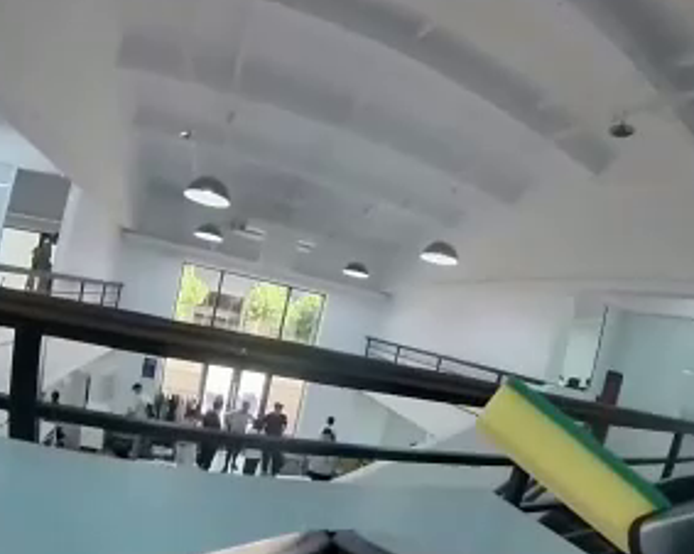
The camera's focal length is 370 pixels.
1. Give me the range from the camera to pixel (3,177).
About 3.87 m.
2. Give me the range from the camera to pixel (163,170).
About 6.16 m.
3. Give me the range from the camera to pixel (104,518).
About 0.37 m.
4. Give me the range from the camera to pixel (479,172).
About 5.11 m.
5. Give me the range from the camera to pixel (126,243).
About 6.61 m.
